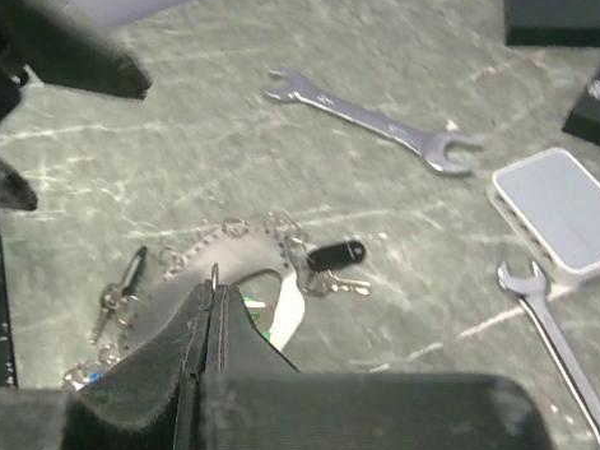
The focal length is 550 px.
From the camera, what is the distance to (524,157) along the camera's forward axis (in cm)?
50.4

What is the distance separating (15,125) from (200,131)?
0.708 ft

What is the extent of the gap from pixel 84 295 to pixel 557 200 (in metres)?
0.392

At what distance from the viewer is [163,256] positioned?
475 mm

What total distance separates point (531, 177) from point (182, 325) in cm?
41.6

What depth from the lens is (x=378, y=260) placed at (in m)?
0.458

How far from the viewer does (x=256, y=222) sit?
486mm

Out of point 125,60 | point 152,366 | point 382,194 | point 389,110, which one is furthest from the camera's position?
point 389,110

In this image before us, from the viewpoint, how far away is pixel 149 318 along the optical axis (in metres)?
0.442

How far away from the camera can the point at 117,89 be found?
0.155 m

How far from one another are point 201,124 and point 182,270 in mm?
170

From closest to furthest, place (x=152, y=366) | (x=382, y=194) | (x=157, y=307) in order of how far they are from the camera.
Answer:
1. (x=152, y=366)
2. (x=157, y=307)
3. (x=382, y=194)

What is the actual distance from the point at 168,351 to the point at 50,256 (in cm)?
44.0

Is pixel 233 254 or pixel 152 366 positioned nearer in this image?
pixel 152 366

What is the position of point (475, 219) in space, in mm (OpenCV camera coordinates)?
(143, -4, 473)

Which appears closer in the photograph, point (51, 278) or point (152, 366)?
point (152, 366)

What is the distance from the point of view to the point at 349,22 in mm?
625

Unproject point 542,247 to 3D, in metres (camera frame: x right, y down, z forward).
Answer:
(0.181, 0.017, 0.438)

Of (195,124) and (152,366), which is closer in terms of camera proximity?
(152,366)

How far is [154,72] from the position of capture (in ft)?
1.991

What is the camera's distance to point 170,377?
81 millimetres

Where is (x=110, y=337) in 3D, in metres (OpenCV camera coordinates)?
(-0.156, 0.092, 0.437)

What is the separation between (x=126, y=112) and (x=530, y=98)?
401mm
